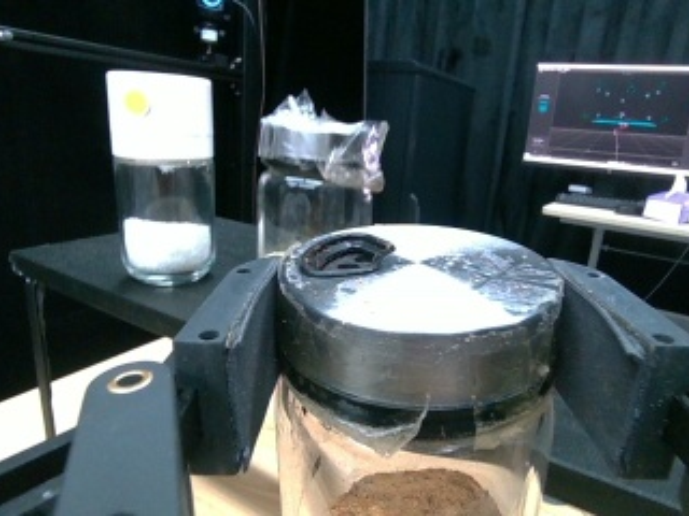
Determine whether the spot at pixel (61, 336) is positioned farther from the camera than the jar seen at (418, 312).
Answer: Yes.
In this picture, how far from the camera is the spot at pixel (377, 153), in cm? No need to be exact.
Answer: 23 centimetres.
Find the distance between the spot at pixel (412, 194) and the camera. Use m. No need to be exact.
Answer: 1.62 metres.
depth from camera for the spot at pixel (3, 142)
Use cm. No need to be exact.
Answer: 107 centimetres.
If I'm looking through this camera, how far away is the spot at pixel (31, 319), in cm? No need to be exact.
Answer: 37 centimetres.
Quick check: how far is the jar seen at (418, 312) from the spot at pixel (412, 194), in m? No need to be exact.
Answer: 1.58 metres.
